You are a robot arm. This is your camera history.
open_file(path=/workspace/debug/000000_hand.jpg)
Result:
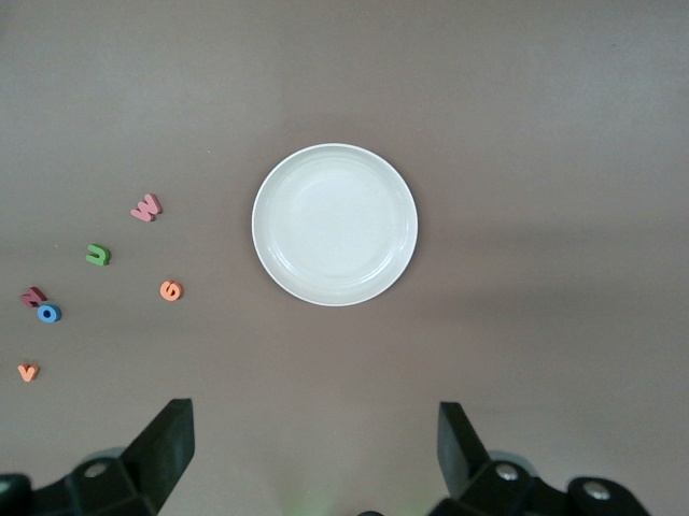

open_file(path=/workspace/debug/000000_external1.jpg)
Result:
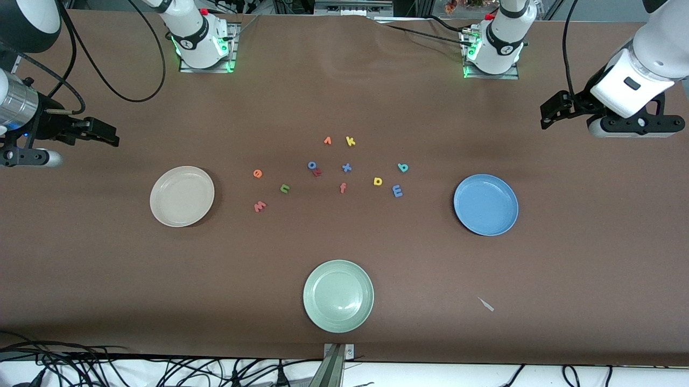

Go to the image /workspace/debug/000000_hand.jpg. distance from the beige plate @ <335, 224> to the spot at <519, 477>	432 millimeters.
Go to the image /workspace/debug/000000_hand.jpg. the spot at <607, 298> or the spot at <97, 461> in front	The spot at <97, 461>.
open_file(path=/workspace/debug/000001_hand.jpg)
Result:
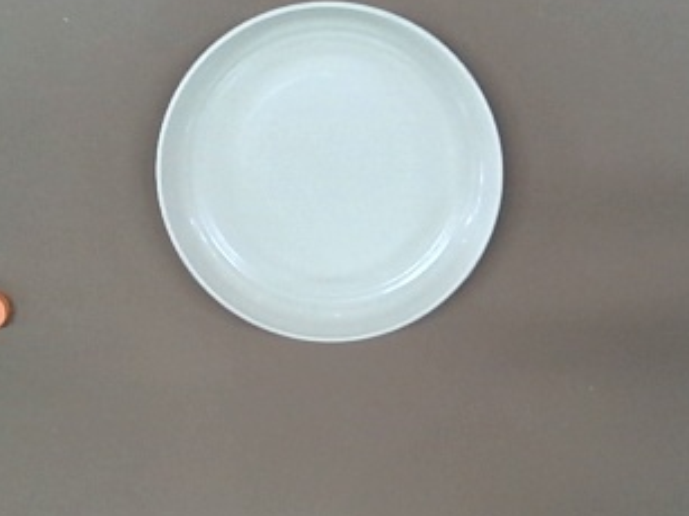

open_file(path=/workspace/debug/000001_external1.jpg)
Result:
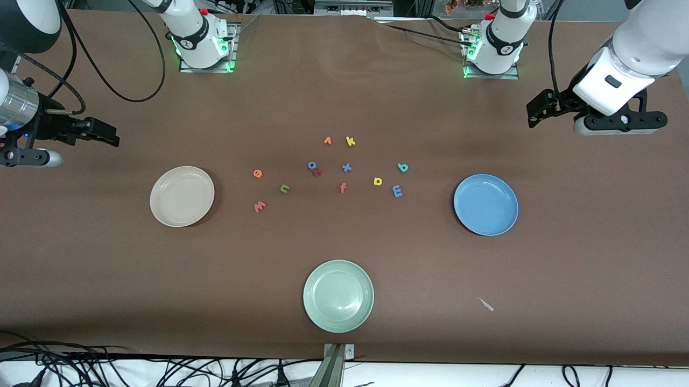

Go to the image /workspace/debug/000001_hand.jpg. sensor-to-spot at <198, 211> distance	521 millimeters.
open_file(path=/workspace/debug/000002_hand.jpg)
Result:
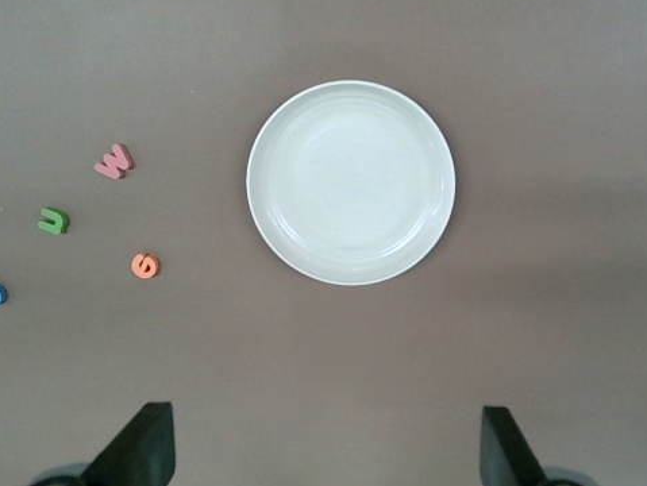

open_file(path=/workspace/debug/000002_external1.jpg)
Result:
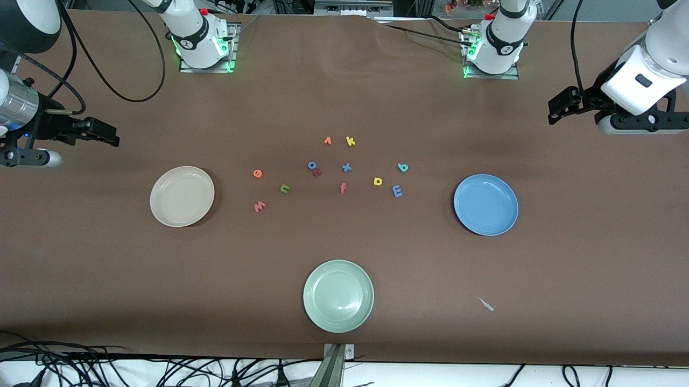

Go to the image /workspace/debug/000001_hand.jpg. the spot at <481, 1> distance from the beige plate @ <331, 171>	131 millimeters.
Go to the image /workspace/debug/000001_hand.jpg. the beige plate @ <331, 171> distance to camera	517 millimeters.
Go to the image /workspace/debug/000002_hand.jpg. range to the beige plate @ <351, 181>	515 millimeters.
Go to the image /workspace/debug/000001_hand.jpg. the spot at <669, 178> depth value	514 millimeters.
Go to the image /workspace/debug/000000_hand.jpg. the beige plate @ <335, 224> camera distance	519 millimeters.
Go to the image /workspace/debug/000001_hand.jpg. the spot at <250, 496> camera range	585 millimeters.
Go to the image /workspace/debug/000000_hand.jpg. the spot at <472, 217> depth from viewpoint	515 millimeters.
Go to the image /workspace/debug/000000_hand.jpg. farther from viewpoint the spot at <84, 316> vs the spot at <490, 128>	The spot at <84, 316>.
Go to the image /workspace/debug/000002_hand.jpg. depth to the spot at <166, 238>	558 millimeters.
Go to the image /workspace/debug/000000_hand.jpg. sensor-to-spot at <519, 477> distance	101 millimeters.
